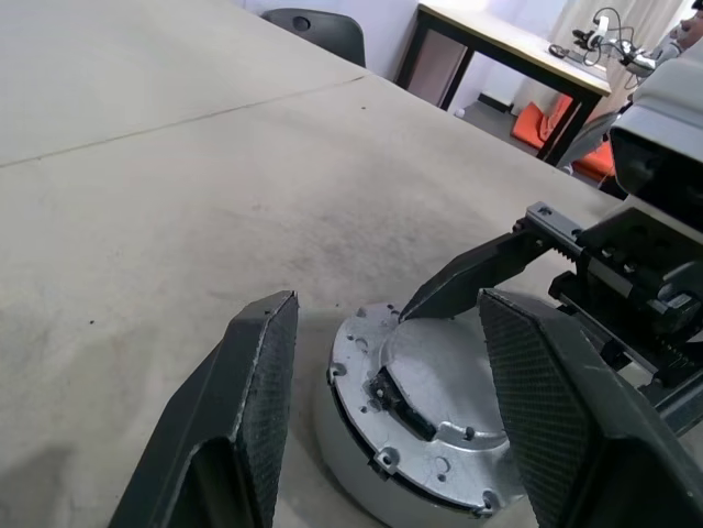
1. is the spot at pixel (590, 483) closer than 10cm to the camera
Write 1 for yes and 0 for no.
1
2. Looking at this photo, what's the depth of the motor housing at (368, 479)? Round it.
Around 12cm.
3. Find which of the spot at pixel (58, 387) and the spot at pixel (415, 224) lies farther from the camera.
The spot at pixel (415, 224), by depth.
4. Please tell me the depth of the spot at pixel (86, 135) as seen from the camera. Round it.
Approximately 23cm.
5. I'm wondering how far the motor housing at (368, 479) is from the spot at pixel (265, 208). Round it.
Close to 15cm.
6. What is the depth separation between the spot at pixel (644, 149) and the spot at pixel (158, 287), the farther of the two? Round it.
The spot at pixel (158, 287) sits 5cm further back.
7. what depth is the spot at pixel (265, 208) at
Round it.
Approximately 23cm.
